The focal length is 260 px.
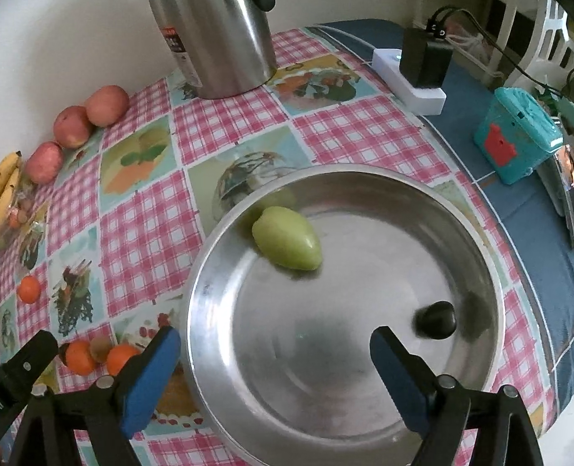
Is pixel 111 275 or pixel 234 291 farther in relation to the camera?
pixel 111 275

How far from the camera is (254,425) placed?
0.444 feet

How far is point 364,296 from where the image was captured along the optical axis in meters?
0.176

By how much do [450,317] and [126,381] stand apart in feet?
0.601

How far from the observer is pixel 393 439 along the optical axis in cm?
12.5

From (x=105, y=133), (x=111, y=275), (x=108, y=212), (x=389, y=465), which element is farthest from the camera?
(x=105, y=133)

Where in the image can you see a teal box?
[519, 140]

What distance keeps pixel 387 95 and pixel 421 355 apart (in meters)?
0.267

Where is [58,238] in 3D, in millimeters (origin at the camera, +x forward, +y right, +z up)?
(239, -301, 2)

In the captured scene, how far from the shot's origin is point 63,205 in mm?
258

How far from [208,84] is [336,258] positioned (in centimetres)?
25.1

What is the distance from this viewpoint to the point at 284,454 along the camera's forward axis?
121 mm

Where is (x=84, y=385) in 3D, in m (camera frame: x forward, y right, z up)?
(0.166, -0.209, -0.151)

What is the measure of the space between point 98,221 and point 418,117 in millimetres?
378

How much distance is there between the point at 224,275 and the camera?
0.592 ft

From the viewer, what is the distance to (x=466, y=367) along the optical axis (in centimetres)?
13.4

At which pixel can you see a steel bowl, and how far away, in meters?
(479, 265), 0.146 meters

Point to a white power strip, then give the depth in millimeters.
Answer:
(422, 100), 220 millimeters

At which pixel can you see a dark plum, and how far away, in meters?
(435, 320), 0.146 meters

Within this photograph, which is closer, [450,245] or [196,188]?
[450,245]

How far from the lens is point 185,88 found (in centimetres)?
31.1

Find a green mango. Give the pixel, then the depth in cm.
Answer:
(287,244), 16.6 cm
